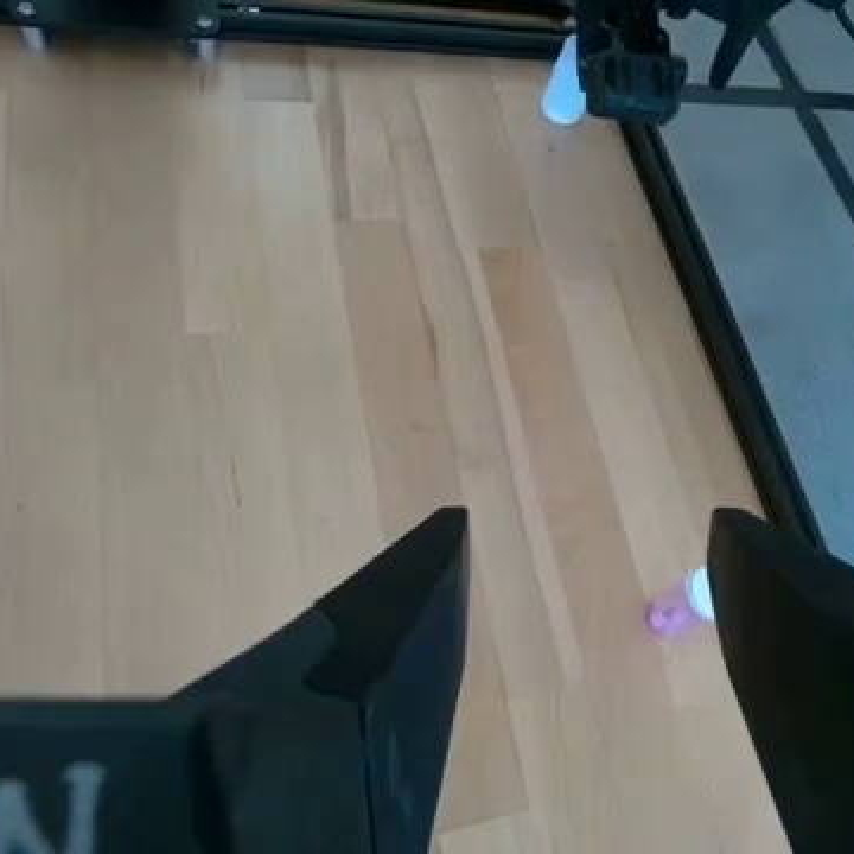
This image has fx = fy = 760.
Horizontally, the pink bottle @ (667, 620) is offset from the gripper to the right.
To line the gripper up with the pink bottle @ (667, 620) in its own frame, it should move 8.0 cm right and 20.3 cm down.
